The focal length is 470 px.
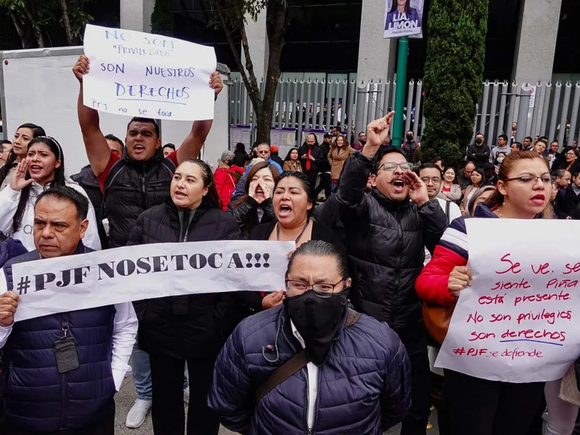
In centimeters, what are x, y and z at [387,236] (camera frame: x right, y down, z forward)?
(58, 11, 281)

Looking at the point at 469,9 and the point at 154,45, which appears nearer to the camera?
the point at 154,45

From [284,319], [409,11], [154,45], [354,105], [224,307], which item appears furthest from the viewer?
[354,105]

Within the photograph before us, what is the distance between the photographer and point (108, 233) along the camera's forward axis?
3.41 metres

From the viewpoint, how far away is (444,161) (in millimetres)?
11822

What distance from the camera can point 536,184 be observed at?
227 cm

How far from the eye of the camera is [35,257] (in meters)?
2.21

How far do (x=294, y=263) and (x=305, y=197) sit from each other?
3.17 feet

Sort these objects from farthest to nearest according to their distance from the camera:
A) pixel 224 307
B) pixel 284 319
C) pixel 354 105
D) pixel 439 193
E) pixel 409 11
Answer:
1. pixel 354 105
2. pixel 409 11
3. pixel 439 193
4. pixel 224 307
5. pixel 284 319

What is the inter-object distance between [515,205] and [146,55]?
8.16 ft

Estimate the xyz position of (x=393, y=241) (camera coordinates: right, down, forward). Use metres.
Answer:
(0.61, 0.15, 2.80)

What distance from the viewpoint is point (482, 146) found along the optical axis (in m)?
11.3

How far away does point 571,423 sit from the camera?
111 inches

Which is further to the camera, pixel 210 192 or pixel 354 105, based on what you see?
pixel 354 105

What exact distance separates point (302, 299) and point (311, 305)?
0.14 ft

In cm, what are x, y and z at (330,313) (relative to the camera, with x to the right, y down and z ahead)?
(15, 37, 179)

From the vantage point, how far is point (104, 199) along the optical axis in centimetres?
330

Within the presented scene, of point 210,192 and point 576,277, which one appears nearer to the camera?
point 576,277

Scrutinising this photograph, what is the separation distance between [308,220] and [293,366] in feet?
4.08

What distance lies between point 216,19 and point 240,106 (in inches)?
139

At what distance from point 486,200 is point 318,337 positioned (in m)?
1.52

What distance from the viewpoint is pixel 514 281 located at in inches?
86.2

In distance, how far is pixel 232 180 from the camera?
649 cm
